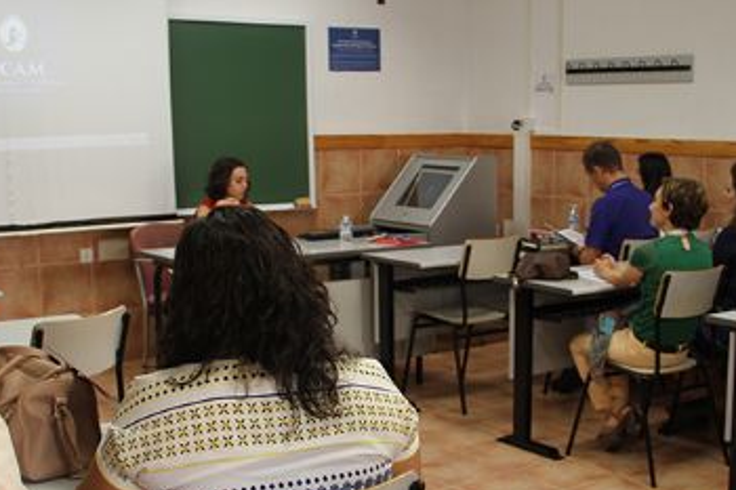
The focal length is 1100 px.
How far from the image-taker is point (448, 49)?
26.6ft

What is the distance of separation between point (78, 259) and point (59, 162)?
1.96 feet

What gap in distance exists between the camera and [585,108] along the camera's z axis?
282 inches

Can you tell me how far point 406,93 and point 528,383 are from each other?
3.31 metres

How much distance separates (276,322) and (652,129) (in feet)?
17.1

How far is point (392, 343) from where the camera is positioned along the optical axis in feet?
19.9

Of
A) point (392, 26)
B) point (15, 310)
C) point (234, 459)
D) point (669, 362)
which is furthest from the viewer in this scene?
point (392, 26)

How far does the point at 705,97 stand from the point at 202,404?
5156mm

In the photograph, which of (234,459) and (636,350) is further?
(636,350)

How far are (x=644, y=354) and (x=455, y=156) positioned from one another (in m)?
2.93

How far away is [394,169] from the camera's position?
25.8 ft

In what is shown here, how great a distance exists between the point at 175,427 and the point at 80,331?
237 centimetres

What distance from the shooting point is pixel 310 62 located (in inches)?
292

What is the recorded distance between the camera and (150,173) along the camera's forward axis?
680 cm

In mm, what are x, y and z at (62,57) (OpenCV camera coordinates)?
(-1752, -1075, 6459)

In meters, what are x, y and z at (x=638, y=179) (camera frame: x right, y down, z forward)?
(1.70, -0.41, 6.80)

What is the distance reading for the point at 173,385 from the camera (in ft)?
6.20

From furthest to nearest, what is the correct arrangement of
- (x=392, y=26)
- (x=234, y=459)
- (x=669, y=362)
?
(x=392, y=26)
(x=669, y=362)
(x=234, y=459)

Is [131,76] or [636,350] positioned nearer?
[636,350]

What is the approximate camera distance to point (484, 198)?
7.12 m

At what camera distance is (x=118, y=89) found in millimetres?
6649

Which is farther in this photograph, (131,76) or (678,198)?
(131,76)

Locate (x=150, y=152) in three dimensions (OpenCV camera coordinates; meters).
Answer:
(-1.32, -0.56, 6.79)
